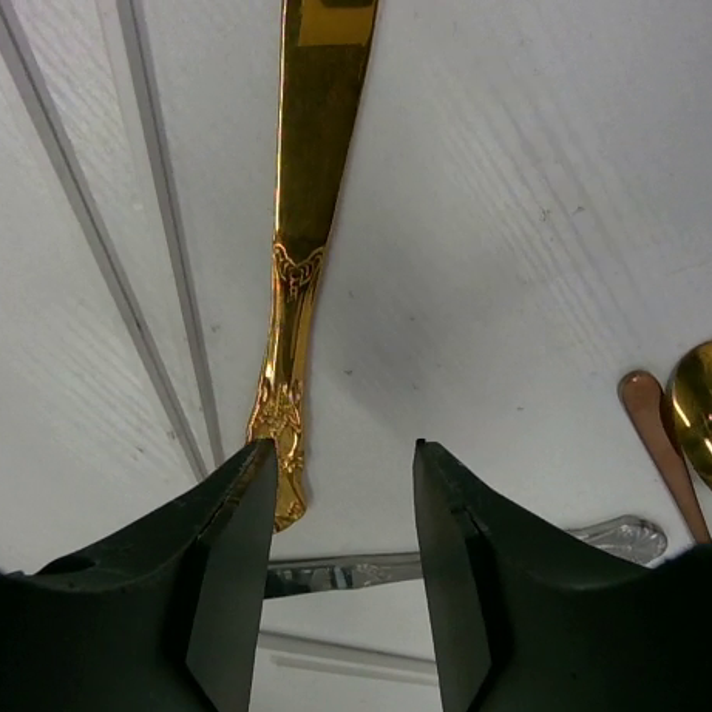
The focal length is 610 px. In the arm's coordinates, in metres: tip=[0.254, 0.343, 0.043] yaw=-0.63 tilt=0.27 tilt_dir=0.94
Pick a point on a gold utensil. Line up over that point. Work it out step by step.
Gold utensil: pixel (325, 31)
Going straight down, the gripper lands at: (343, 376)
Offset right in the image ≈ -0.003 m
Offset up in the image ≈ 0.088 m
Image right, in the arm's axes = (cos(yaw), sin(yaw)) = (cos(-0.63), sin(-0.63)) = (0.808, -0.589)
Image up, in the arm's axes = (-sin(yaw), cos(yaw)) = (0.589, 0.808)
Move = offset right × image right + offset up × image up = -0.003 × (0.808, -0.589) + 0.088 × (0.589, 0.808) = (0.049, 0.073) m
Target = tip + move = (0.254, 0.343) + (0.049, 0.073) = (0.303, 0.416) m
Distance to move = √(0.049² + 0.073²) = 0.088 m
Already lined up (within 0.02 m)? 0.088 ≥ 0.02, so no
